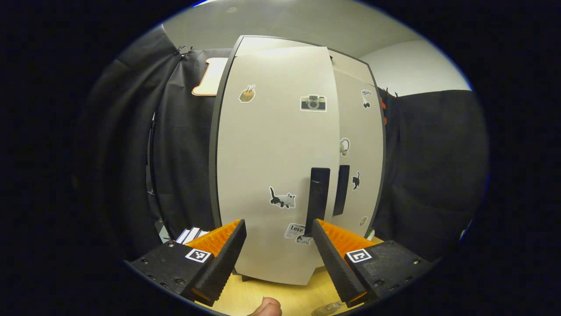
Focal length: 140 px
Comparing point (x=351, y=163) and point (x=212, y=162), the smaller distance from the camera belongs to point (x=212, y=162).
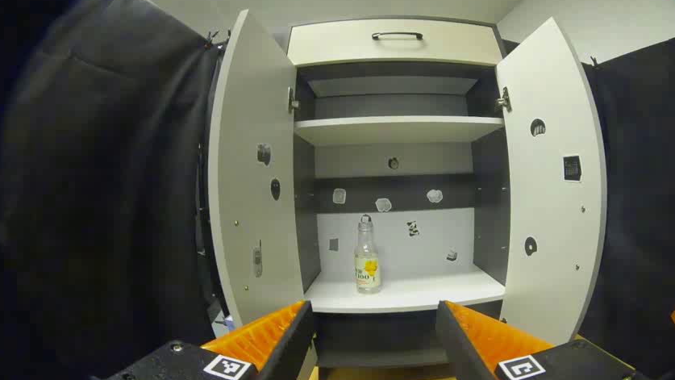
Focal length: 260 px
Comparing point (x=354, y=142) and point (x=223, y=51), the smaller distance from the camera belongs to point (x=354, y=142).
